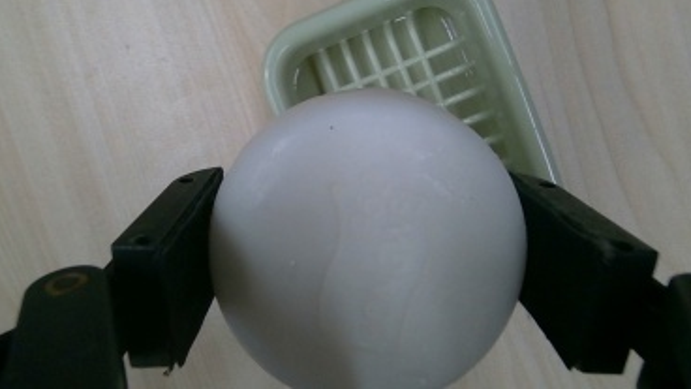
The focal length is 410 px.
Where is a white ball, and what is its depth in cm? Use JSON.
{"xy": [370, 241], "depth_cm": 7.3}
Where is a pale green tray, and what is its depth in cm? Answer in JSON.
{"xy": [412, 38], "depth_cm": 15.7}
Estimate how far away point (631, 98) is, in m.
0.169
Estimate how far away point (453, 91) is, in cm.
15.7
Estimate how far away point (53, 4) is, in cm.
17.8
